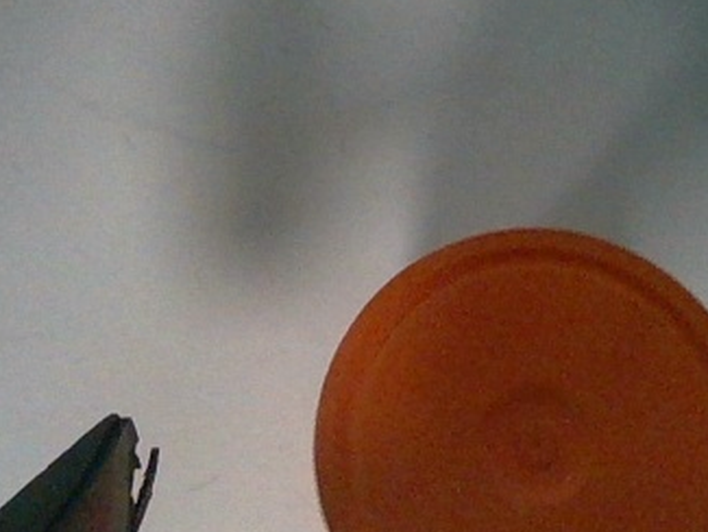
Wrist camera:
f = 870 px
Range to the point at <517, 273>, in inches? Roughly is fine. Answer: 3 in.
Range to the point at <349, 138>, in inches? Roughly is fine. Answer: 7 in.
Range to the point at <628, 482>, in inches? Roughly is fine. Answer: 3 in.
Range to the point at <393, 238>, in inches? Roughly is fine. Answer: 7 in.
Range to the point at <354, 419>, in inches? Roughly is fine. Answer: 3 in.
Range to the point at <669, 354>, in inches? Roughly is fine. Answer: 3 in.
